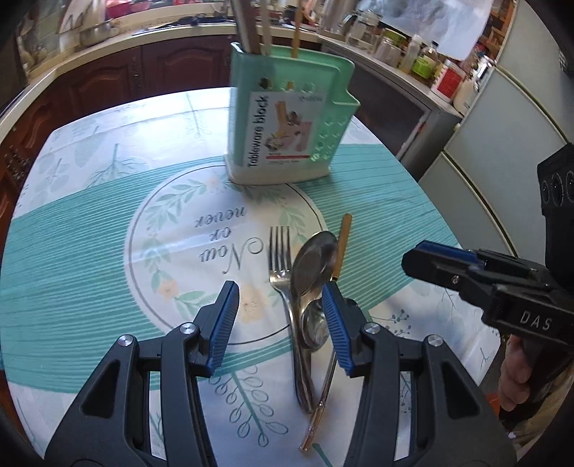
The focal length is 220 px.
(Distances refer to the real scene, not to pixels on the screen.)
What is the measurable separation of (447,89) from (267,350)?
3.692 ft

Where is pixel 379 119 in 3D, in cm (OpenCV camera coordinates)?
(43.4, -46.7, 82.5)

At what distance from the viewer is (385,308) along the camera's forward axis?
176 millimetres

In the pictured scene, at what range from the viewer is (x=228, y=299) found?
0.101 m

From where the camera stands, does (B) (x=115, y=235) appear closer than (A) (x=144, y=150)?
Yes

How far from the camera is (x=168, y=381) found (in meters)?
0.048

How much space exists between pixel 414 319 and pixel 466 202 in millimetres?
683

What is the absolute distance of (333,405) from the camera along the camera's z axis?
0.399ft

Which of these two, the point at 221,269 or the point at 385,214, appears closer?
the point at 221,269

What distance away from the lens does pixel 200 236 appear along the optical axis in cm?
17.9

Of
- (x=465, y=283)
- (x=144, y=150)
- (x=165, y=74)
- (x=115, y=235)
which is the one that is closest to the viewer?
(x=465, y=283)

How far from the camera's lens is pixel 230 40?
72.6 centimetres

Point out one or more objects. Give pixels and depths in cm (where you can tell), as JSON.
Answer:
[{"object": "tablecloth", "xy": [72, 259]}, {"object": "mint-green utensil holder", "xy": [287, 119]}, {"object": "fork", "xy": [282, 266]}, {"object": "large spoon", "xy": [312, 262]}, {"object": "smaller spoon", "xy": [314, 323], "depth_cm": 15.3}]

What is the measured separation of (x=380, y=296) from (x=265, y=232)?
4.79 inches

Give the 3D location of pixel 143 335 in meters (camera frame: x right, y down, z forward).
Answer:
(-0.100, 0.080, 0.124)

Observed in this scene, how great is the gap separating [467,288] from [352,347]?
0.355ft

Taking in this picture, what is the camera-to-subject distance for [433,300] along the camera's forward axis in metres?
0.190

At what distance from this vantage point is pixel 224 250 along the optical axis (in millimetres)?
177
